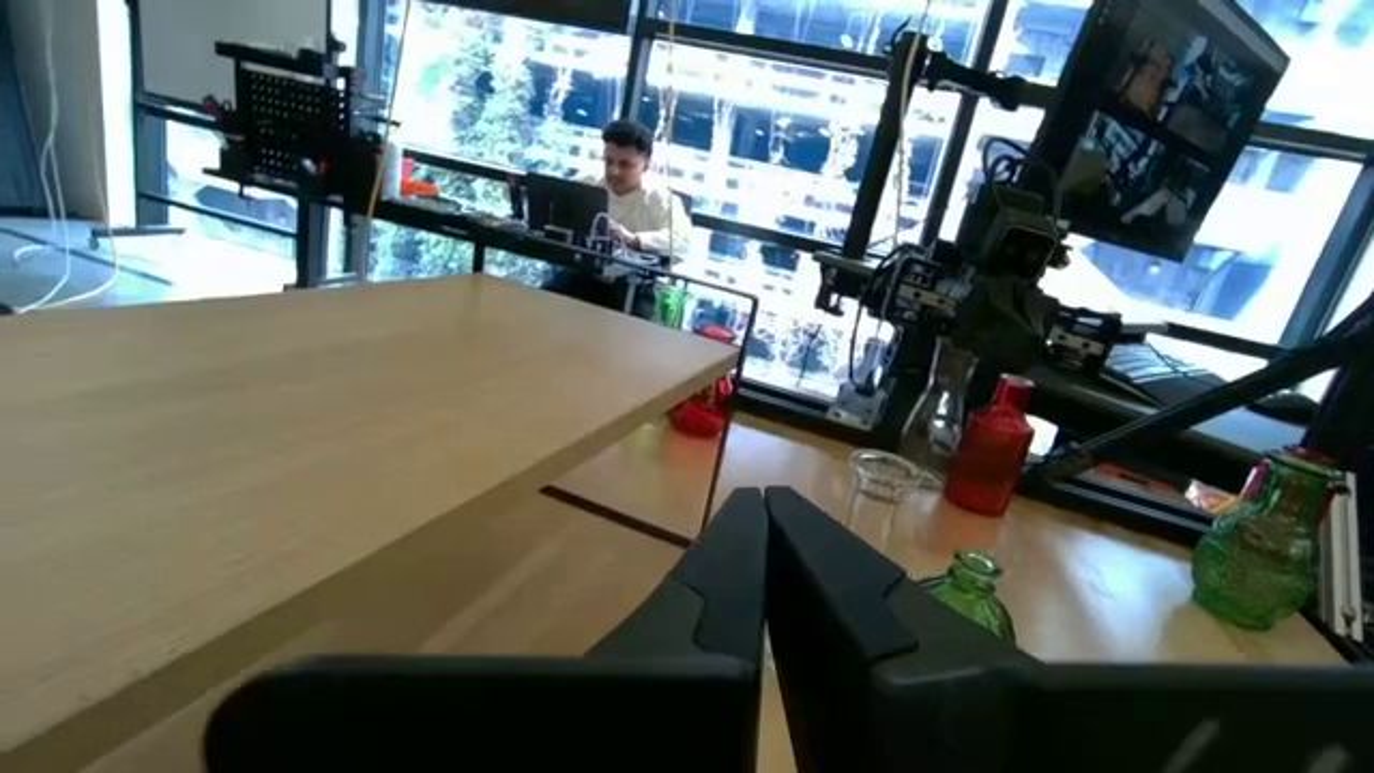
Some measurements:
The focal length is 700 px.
Prompt: What distance is the red vase at 995,447 from the camera at? Give it in cm. Digits only.
Response: 62.8

Prompt: How much distance separates the camera from the green vase at 1256,550? Give it in cm. Digits only.
Response: 52.3

Prompt: Measure the straight-line distance from the red vase at 995,447 to the green vase at 1256,550. Give it in cm. Digits only.
Response: 20.0

